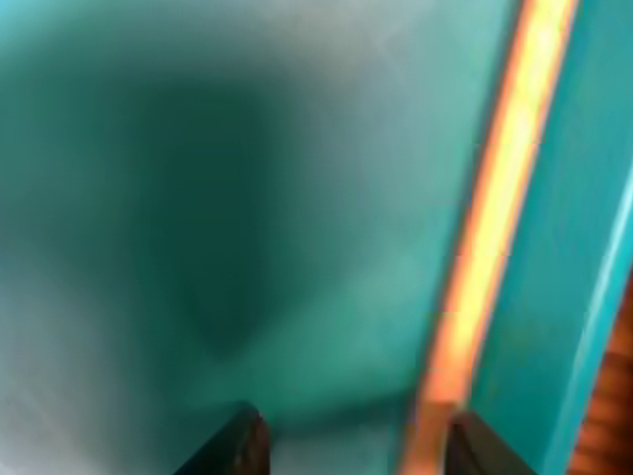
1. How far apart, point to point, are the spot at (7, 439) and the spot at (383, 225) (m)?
0.068 metres.
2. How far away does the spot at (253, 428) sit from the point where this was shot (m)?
0.088 metres.
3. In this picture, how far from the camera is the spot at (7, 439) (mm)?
91 millimetres.
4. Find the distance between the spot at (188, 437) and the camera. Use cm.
9.7 centimetres.
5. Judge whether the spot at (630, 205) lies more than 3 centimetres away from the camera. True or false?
True.
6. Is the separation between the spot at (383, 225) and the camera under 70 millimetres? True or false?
False.
